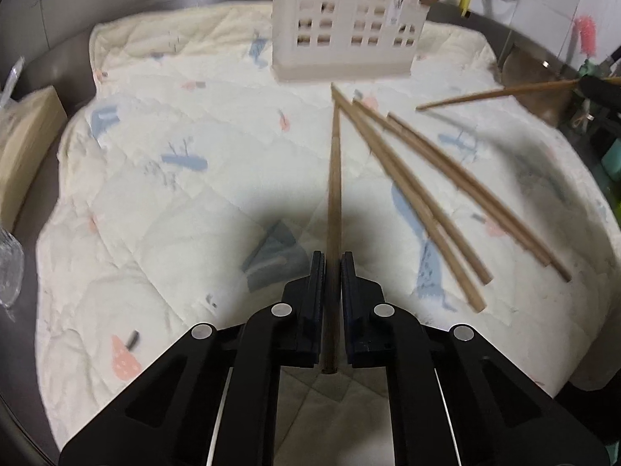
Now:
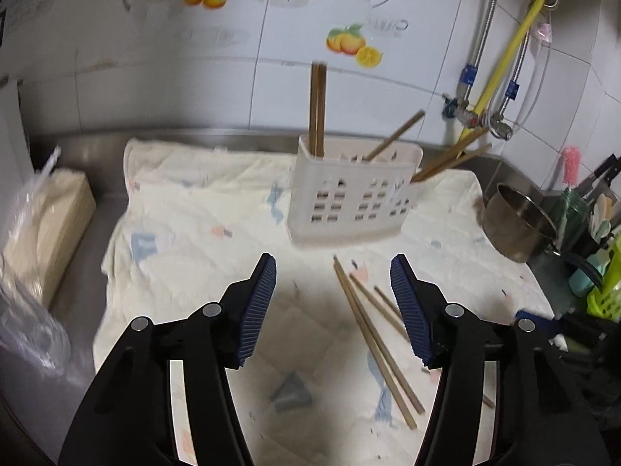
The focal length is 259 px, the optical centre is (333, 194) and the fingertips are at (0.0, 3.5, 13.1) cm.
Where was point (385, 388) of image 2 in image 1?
[427, 241]
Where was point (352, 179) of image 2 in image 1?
out of view
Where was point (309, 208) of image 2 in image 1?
[292, 28]
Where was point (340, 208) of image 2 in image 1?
[331, 26]
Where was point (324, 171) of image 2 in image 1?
out of view
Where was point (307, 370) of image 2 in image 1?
[299, 218]
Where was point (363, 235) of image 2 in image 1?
[365, 68]
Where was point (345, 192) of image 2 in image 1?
[334, 3]
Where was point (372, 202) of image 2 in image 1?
[370, 19]
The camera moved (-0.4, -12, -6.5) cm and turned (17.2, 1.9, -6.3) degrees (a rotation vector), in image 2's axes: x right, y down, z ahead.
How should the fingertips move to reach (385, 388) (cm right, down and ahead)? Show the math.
Match in image 1: (427, 241)
Lens distortion: too large to triangulate
Depth ≈ 21.3 cm
Right of the camera ≈ 5.6 cm
Down from the camera ≈ 20.6 cm
Offset = (right, down, depth) - fingertips = (5.6, 20.6, 21.3) - (0.0, 3.5, 13.1) = (5.6, 17.1, 8.2) cm
Is that point where the fingertips would close? no
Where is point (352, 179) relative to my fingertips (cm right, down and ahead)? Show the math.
Match in image 1: out of view, so can't triangulate
Depth ≈ 31.2 cm
Right of the camera = (x - centre x) · depth / focal length = (352 - 333) · 31.2 / 259 = 2.3 cm
Down from the camera = (y - centre y) · depth / focal length = (179 - 194) · 31.2 / 259 = -1.8 cm
Offset = (right, down, depth) - fingertips = (2.3, -1.8, 31.2) - (0.0, 3.5, 13.1) = (2.3, -5.3, 18.1) cm
Is that point where the fingertips would close? no
